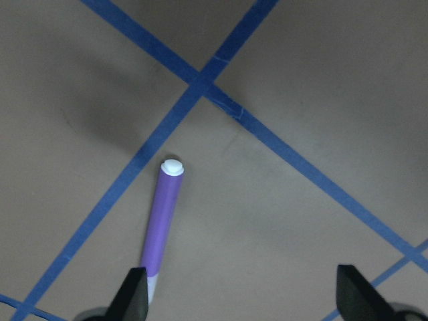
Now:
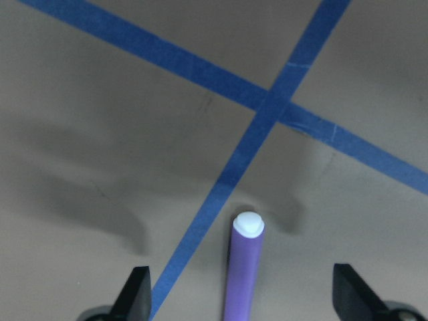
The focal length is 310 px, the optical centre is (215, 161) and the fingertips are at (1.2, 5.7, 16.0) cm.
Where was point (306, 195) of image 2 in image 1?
[217, 156]
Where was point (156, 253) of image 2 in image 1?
[100, 180]
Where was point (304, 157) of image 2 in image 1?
[219, 126]
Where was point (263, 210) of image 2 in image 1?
[185, 160]
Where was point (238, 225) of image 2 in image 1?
[164, 167]
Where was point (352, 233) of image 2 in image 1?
[247, 193]
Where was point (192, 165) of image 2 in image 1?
[138, 114]
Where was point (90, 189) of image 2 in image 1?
[60, 116]
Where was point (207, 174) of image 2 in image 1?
[148, 124]
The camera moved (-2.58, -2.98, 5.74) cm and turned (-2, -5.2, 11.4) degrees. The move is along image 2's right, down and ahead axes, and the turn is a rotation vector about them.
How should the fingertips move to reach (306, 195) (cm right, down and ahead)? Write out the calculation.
Same point in image 1: (217, 156)
Lens distortion: small
Corrected for the turn = (217, 156) rotated by (2, 5.2, -11.4) degrees = (243, 142)
Parallax in x = 243 − 306 = -63 px
Pixels from centre = 243 − 215 = 28 px
Depth = (focal length × move right − pixels from centre × move ahead) / parallax = (310 × (-2.58) − 28 × 5.74) / (-63) = (-799.8 − 160.72) / (-63) = -960.52 / (-63) = 15.2 cm
Right of the camera = (x − centre x) × depth / focal length = (306 − 215) × 15.2 / 310 = 4.5 cm
Down from the camera = (y − centre y) × depth / focal length = (195 − 161) × 15.2 / 310 = 1.7 cm
From the fingertips = (right, down, depth) − fingertips = (4.5, 1.7, 15.2) − (1.2, 5.7, 16.0) = (3.3, -4.0, -0.8) cm
Is that point where the fingertips would close? no
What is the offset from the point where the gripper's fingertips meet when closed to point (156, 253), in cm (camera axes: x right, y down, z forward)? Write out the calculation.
Same point in image 1: (100, 180)
Lens distortion: small
Corrected for the turn = (100, 180) rotated by (2, 5.2, -11.4) degrees = (136, 188)
Parallax in y = 188 − 253 = -65 px
Pixels from centre = 188 − 161 = 27 px
Depth = (focal length × move down − pixels from centre × move ahead) / parallax = (310 × (-2.98) − 27 × 5.74) / (-65) = (-923.8 − 154.98) / (-65) = -1078.78 / (-65) = 16.6 cm
Right of the camera = (x − centre x) × depth / focal length = (156 − 215) × 16.6 / 310 = -3.2 cm
Down from the camera = (y − centre y) × depth / focal length = (253 − 161) × 16.6 / 310 = 4.9 cm
From the fingertips = (right, down, depth) − fingertips = (-3.2, 4.9, 16.6) − (1.2, 5.7, 16.0) = (-4.4, -0.8, 0.6) cm
Is that point where the fingertips would close? maybe
